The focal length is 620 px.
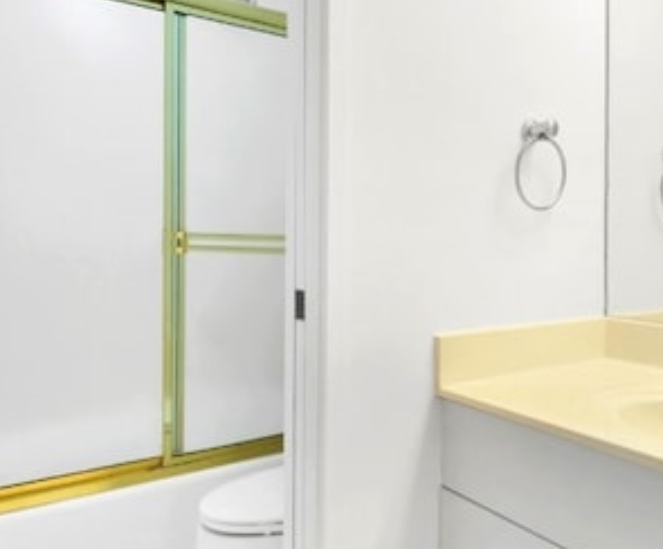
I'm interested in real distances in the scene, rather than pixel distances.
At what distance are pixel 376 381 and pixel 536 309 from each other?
451mm

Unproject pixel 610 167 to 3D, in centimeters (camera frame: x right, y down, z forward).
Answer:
(73, -28, 149)

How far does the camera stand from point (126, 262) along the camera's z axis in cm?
233

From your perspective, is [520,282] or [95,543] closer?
[520,282]

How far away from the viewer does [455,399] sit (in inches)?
48.9

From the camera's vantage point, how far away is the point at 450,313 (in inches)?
50.7

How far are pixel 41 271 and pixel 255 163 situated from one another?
0.78m

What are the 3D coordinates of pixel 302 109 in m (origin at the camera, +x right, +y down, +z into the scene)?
(-0.04, -0.31, 1.19)

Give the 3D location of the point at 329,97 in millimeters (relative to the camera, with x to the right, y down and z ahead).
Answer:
(7, -323, 1143)

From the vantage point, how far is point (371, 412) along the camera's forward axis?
4.02 ft

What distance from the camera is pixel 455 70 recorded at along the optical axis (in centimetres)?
126

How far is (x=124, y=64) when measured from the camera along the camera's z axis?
7.53 ft

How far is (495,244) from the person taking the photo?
1338 millimetres

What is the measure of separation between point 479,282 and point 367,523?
21.0 inches

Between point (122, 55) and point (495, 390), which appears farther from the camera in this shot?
point (122, 55)

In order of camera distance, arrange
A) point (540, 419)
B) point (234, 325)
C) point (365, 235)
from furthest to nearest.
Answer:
point (234, 325)
point (365, 235)
point (540, 419)

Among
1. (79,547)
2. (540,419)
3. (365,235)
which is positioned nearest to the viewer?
(540,419)

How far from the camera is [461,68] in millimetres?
1271

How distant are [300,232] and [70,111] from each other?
4.46 feet

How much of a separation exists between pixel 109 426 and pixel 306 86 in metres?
1.56

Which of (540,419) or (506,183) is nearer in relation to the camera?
(540,419)

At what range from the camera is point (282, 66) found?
8.37 ft

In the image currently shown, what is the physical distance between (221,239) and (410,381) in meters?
1.35
